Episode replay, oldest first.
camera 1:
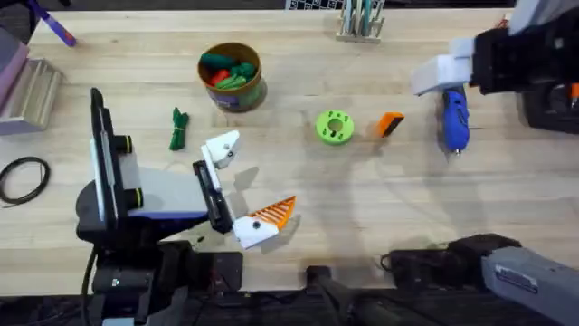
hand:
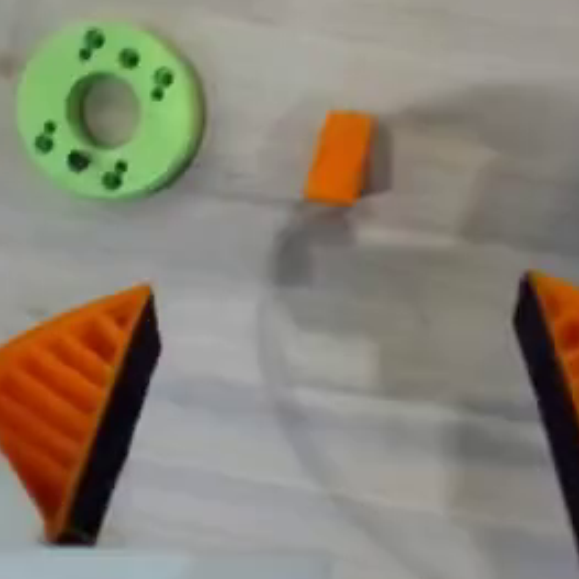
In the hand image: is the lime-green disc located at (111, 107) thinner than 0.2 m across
yes
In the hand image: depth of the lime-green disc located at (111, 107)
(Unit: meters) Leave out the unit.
0.410
